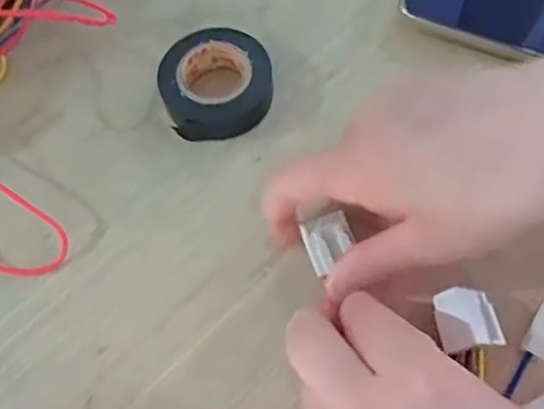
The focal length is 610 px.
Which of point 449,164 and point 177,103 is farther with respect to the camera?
point 177,103

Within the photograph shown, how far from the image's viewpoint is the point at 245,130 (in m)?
0.303

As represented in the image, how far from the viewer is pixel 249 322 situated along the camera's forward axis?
0.883 ft

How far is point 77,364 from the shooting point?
0.876ft

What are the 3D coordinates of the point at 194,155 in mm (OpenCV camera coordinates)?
(-38, -24, 300)

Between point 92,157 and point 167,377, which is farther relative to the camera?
point 92,157

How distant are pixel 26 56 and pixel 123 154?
8.6 centimetres

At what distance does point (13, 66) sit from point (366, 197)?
21.5 cm

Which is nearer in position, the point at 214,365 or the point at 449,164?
the point at 449,164

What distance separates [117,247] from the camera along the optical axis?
285 millimetres

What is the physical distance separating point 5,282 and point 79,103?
0.100m

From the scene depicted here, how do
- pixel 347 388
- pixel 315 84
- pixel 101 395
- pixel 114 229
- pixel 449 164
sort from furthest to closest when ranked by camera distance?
pixel 315 84 > pixel 114 229 > pixel 101 395 > pixel 449 164 > pixel 347 388

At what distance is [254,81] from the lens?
303 mm

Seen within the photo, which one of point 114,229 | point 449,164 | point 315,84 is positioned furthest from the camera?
point 315,84

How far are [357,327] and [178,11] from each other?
215mm

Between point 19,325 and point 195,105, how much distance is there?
13.0 cm

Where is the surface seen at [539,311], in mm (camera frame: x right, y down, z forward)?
(113, 46, 257)

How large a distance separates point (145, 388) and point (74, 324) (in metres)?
0.045

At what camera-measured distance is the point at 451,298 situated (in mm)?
251

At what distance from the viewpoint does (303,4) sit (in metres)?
0.341

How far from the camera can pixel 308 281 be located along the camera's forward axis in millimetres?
273

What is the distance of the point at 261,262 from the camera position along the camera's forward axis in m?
0.279

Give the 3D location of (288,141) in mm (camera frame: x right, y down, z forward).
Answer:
(8, -32, 304)
